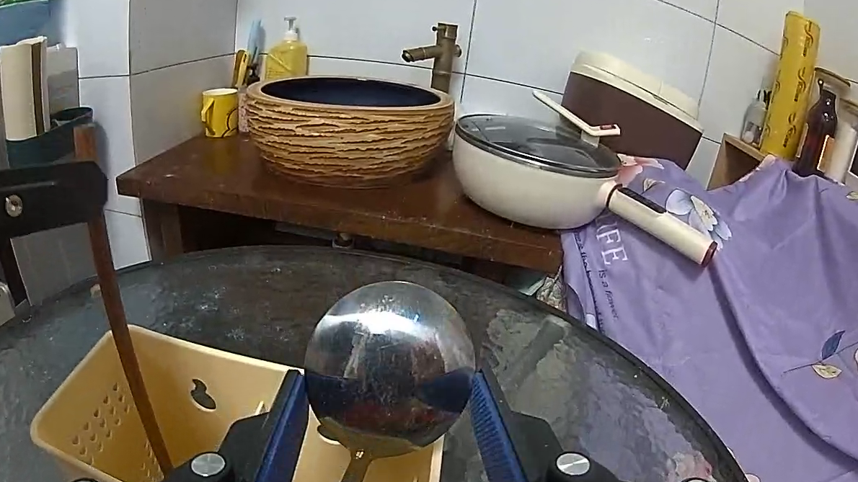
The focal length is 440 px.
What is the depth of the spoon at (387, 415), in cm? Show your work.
True size ≈ 4.0 cm
Edges: (316, 418), (461, 412)
Size in pixels = √((461 − 316)² + (418 − 412)²) = 145 px
Distance from the camera = focal length × true size / size in pixels = 440 × 4.0 / 145 = 12.1 cm
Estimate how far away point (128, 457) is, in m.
0.167
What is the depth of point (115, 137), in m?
0.744
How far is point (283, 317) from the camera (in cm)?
43.3
